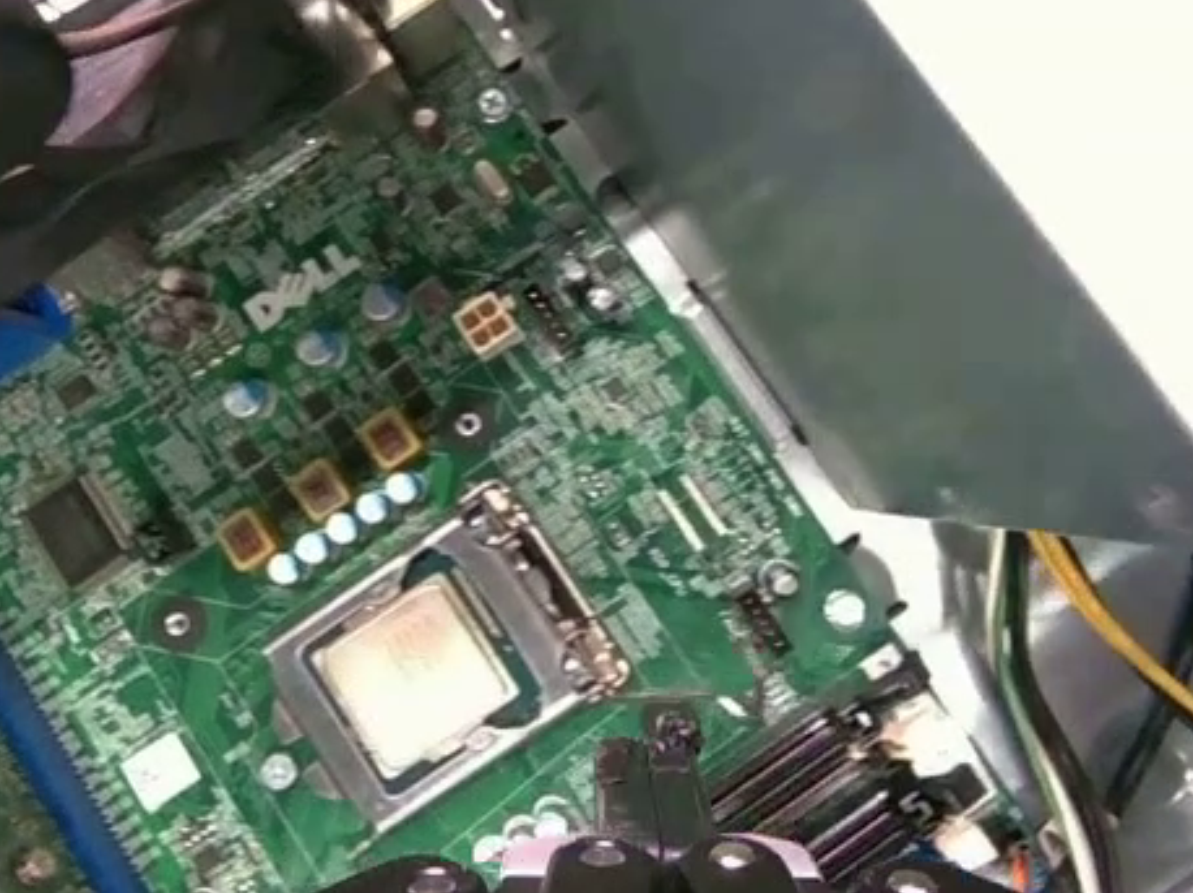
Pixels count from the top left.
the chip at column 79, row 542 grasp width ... 0.015 m
